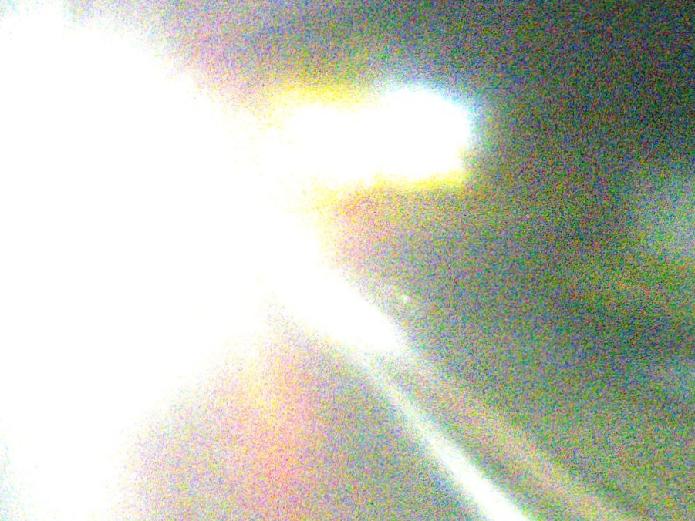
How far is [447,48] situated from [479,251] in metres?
9.57

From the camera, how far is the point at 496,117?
71235 millimetres

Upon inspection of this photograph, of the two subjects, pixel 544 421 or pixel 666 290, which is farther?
pixel 666 290

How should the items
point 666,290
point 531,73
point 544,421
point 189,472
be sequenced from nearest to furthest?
point 189,472 → point 544,421 → point 666,290 → point 531,73

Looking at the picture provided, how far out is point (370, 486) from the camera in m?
12.5

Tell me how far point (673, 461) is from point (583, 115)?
51050mm

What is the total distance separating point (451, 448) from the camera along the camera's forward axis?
1476 cm

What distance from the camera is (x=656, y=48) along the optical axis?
3361 cm

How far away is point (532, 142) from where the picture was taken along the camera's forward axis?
207ft

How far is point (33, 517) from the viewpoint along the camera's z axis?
1131 cm

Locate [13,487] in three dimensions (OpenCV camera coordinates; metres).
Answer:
(-1.65, 1.11, 12.98)

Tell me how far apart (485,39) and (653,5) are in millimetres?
28546

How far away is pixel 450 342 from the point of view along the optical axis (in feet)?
235

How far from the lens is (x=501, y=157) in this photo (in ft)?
234

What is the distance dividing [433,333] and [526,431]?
56.8m

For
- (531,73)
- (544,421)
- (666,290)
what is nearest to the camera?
(544,421)

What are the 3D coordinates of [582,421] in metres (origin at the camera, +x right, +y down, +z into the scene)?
(1.28, 0.87, 14.57)

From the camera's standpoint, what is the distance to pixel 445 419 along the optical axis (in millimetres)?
16296

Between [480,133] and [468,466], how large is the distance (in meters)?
50.0

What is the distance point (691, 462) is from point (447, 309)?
2006 inches

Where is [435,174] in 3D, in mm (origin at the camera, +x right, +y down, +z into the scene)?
(2365, -2308, 71330)

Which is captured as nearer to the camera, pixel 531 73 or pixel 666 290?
pixel 666 290
